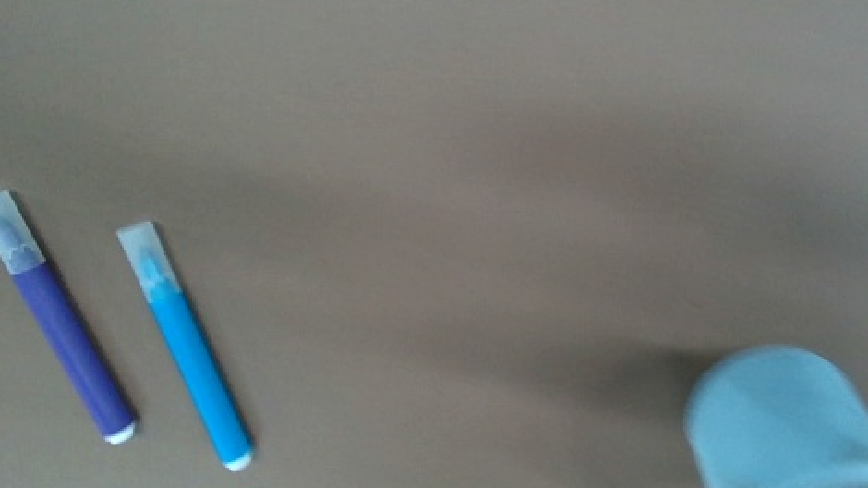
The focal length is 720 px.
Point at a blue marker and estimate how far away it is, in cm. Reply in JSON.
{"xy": [141, 244], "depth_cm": 32.4}
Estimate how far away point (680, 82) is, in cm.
29.3
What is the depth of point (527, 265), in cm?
32.7
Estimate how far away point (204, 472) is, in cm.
38.0
